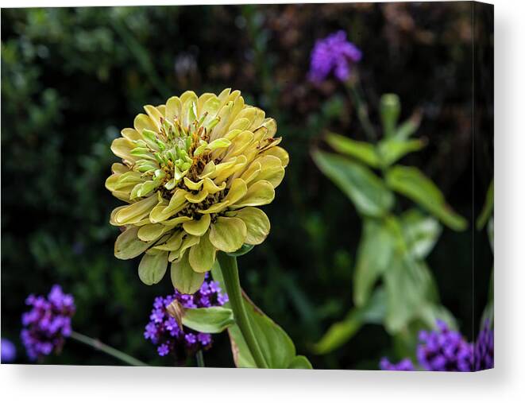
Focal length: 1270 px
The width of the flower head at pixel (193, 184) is 9 centimeters.
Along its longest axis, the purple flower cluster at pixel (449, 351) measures 6 centimeters.
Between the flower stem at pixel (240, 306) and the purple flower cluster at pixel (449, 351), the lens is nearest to the flower stem.
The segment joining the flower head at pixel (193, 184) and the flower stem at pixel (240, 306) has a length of 6 centimeters.
